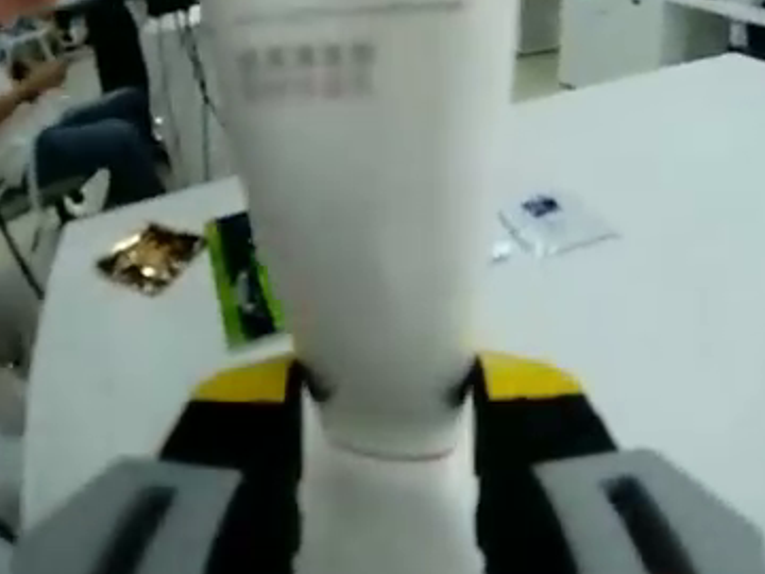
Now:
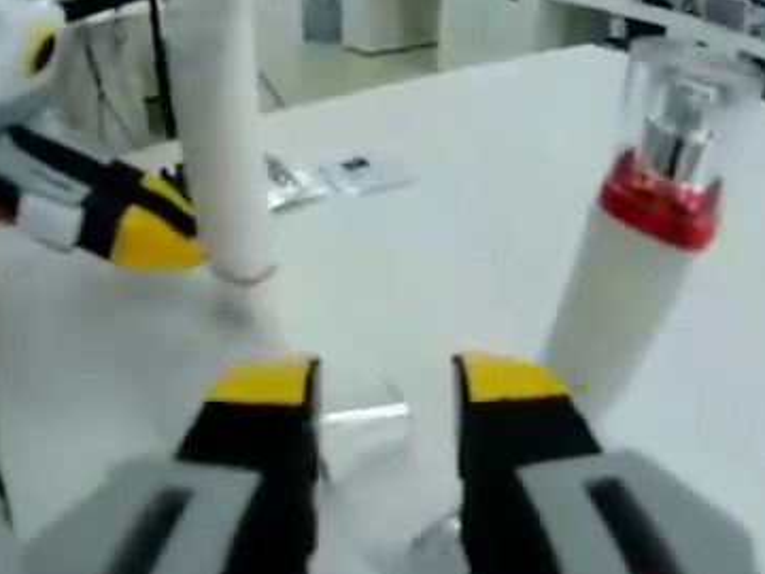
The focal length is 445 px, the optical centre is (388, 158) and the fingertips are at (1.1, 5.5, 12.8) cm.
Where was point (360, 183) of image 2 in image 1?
[555, 238]
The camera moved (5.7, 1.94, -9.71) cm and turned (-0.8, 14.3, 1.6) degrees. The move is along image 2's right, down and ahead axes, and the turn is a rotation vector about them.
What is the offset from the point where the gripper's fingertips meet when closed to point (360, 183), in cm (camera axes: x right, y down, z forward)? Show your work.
Match in image 1: (555, 238)
Lens distortion: too large to triangulate
Depth: about 36.0 cm
Right of the camera = (x - centre x) * depth / focal length = (360 - 388) * 36.0 / 445 = -2.3 cm
Down from the camera = (y - centre y) * depth / focal length = (183 - 158) * 36.0 / 445 = 2.0 cm
From the fingertips = (right, down, depth) - fingertips = (-2.3, 2.0, 36.0) - (1.1, 5.5, 12.8) = (-3.4, -3.5, 23.2) cm
Between the fingers? no
